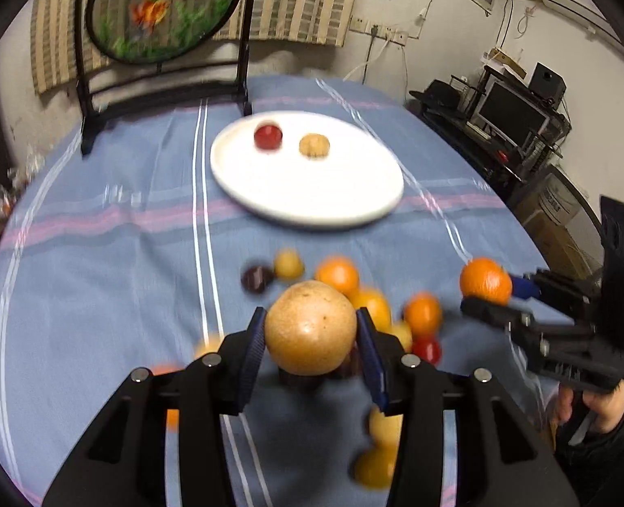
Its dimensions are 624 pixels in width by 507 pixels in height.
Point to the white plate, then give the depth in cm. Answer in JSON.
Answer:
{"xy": [310, 193], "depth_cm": 29.9}

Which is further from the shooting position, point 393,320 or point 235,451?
point 393,320

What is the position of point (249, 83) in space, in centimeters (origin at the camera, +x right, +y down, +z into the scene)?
(-15.9, -43.3, 51.7)

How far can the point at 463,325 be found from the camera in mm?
225

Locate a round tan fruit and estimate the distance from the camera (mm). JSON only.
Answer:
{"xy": [310, 327], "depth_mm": 100}

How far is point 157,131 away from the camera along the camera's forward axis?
34.3 cm

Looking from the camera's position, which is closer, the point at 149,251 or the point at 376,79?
the point at 149,251

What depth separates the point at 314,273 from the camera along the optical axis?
0.787 feet

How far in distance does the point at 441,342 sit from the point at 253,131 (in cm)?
36.9

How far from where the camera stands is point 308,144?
32.8 centimetres

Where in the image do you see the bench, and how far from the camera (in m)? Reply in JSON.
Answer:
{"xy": [106, 275], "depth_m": 0.182}

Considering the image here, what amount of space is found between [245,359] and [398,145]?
454mm

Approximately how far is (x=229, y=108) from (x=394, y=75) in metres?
1.093

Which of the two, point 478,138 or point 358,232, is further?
point 478,138

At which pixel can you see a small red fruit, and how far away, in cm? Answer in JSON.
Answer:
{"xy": [268, 137], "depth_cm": 31.5}

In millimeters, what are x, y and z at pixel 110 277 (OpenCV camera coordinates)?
(-193, 24, 182)

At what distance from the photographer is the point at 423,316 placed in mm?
197

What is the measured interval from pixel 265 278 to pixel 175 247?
10.4cm

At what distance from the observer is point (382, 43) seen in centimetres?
88.5

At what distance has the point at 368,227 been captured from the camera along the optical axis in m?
0.285

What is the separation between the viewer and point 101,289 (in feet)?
0.577
